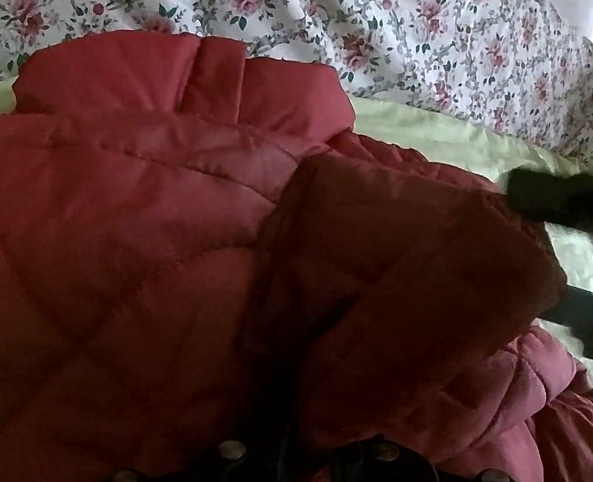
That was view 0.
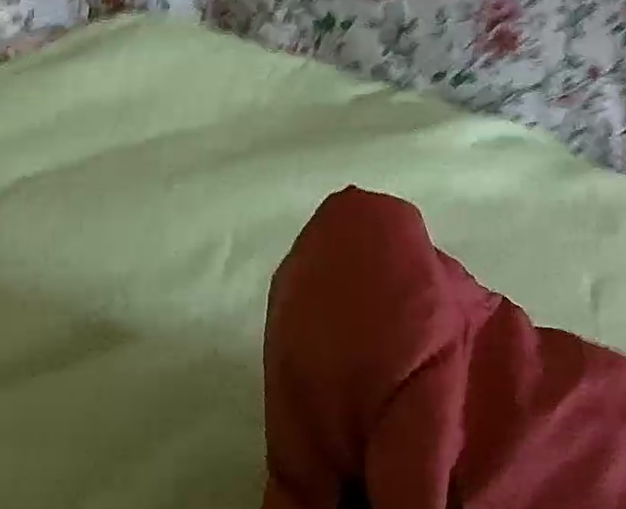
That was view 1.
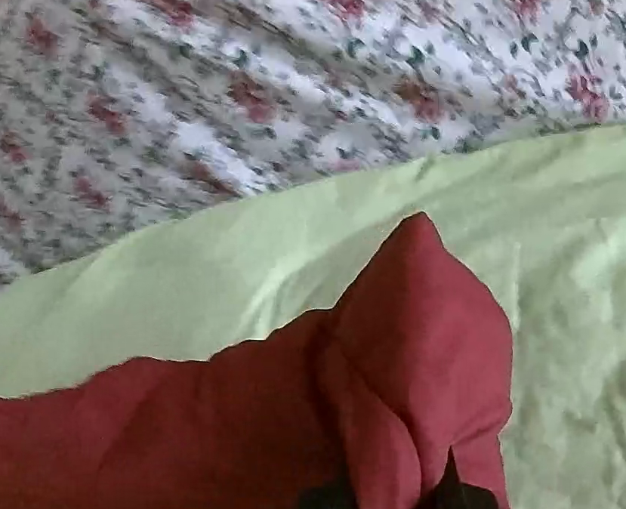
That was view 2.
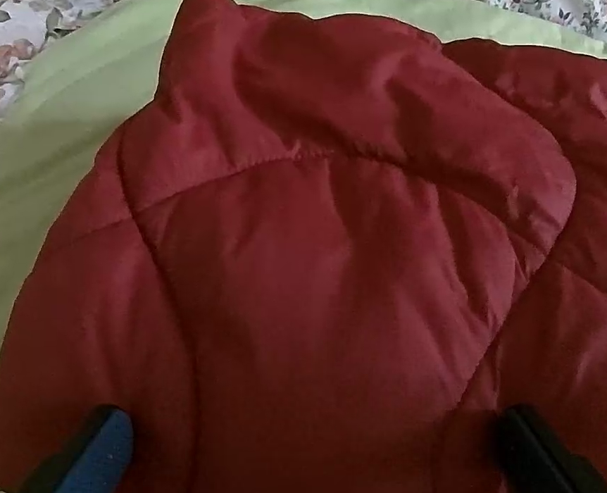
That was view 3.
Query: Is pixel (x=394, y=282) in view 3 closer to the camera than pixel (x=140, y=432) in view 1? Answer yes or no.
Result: yes
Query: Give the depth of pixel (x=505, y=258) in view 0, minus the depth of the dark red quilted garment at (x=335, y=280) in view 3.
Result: -4.5 centimetres
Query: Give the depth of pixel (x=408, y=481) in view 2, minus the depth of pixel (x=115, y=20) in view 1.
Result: -25.9 centimetres
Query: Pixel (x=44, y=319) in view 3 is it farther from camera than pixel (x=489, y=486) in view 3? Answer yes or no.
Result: yes
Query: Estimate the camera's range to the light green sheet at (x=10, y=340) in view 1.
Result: approx. 22.0 centimetres
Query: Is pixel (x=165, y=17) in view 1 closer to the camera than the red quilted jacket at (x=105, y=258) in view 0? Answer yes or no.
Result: no
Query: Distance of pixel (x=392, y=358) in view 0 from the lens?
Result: approx. 8.2 centimetres
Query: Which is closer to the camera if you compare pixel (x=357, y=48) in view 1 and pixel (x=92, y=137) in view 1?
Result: pixel (x=92, y=137) in view 1
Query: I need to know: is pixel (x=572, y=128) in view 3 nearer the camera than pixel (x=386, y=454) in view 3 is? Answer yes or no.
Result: no
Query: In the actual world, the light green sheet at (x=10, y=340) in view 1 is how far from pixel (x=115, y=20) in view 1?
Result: approx. 22.3 centimetres
